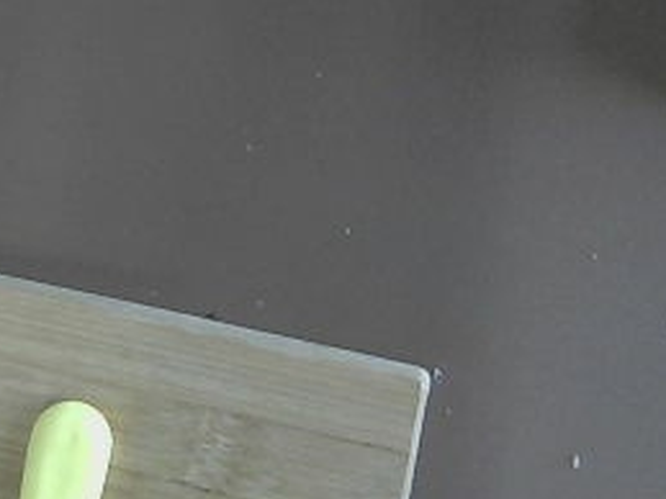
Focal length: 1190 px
Can you tell how far the spot at pixel (32,333) is from the camera, in centimetres? Digits only. 33.1
The spot at pixel (178,183) is how far from the camera, in centimetres? Digits only. 33.9
Can you estimate how far the spot at pixel (433,129) is from the spot at pixel (114,320), in centimetres? Digits only. 10.2
Distance from the spot at pixel (32,333) to the spot at pixel (117,484), in centimetres? Digits only. 4.8
Quick check: how far is the spot at pixel (384,304) from the spot at pixel (106,39), in centimetres? Digits only. 11.0
